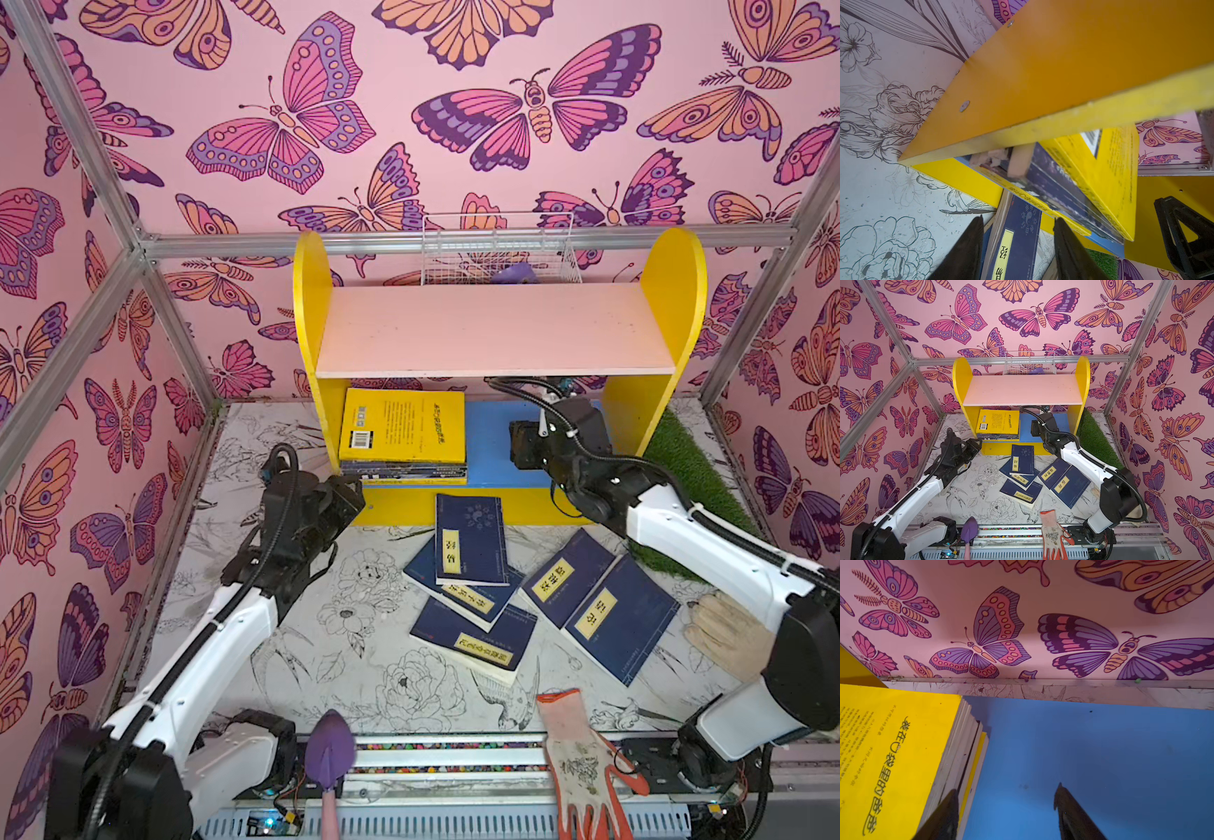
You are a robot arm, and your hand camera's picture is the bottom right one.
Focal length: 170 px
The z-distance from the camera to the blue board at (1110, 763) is 0.179 m.
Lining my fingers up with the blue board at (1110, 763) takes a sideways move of 0.106 m to the right.
